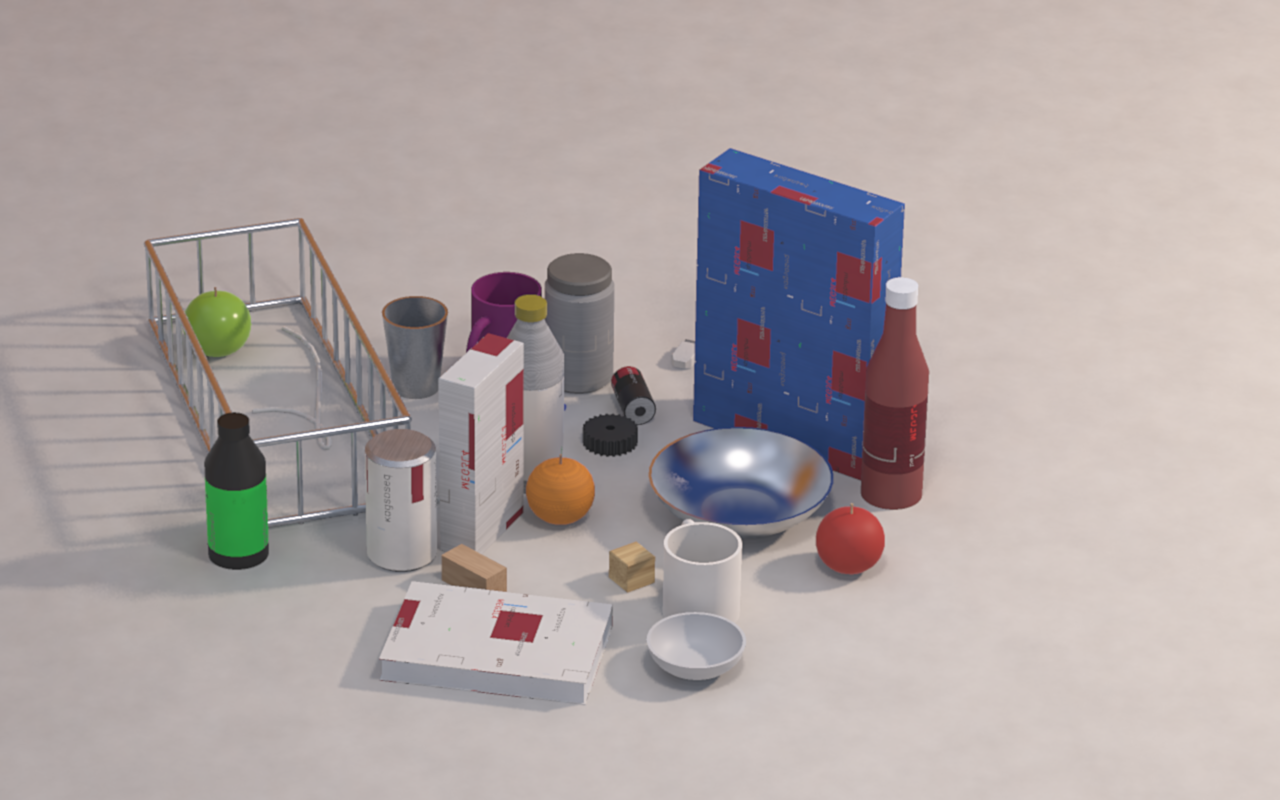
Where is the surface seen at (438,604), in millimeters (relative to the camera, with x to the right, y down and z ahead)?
(-185, 187, 3936)

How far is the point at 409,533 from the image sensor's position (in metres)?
4.000

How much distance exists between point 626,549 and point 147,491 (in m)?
0.484

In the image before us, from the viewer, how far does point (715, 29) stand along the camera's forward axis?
16.484ft

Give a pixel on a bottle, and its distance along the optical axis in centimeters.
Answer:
[896,406], 407.1 centimeters

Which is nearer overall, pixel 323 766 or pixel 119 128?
pixel 323 766

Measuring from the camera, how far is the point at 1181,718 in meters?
3.839

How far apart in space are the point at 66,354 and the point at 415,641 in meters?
0.664

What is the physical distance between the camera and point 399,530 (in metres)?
3.997

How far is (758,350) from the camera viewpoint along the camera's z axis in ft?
13.701

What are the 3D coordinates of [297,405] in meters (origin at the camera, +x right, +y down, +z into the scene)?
(-0.341, 0.005, 4.282)

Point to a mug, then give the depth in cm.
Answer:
[702,570], 390.9 cm

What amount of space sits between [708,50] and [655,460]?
975mm

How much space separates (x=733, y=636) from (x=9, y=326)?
3.062 feet

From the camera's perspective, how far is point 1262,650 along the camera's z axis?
3934mm

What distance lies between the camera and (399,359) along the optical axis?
4270 mm

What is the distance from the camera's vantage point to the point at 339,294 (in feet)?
14.015

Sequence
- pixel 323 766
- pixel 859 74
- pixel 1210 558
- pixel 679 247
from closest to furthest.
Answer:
pixel 323 766
pixel 1210 558
pixel 679 247
pixel 859 74

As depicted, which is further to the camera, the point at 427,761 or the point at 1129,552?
the point at 1129,552
